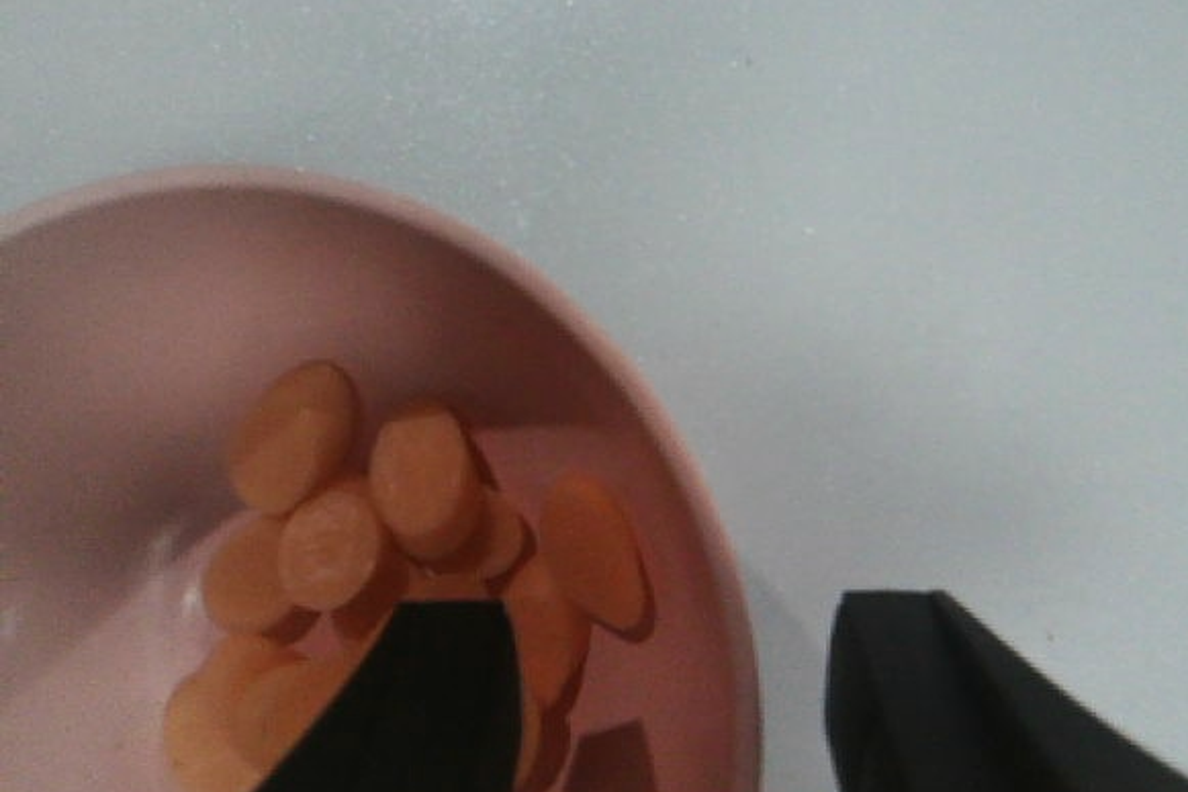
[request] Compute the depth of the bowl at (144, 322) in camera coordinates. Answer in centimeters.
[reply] 15
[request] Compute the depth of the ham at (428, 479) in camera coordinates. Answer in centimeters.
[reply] 17
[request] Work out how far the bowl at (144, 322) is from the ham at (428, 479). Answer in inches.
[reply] 2
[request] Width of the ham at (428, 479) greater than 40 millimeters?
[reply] no
